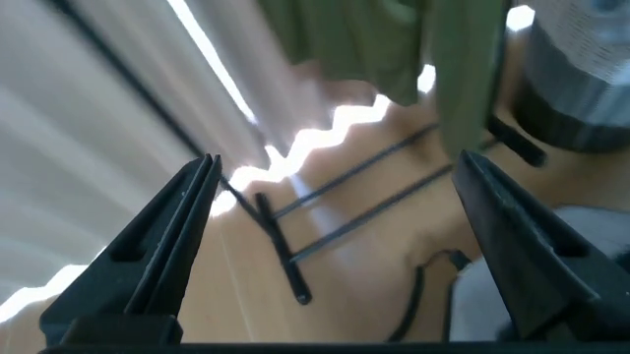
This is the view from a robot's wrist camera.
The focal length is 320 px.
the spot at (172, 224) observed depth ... 0.128 m.
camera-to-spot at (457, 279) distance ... 0.555 m.
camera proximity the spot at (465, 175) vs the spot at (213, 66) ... The spot at (465, 175).
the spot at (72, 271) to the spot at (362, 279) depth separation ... 0.243 m.
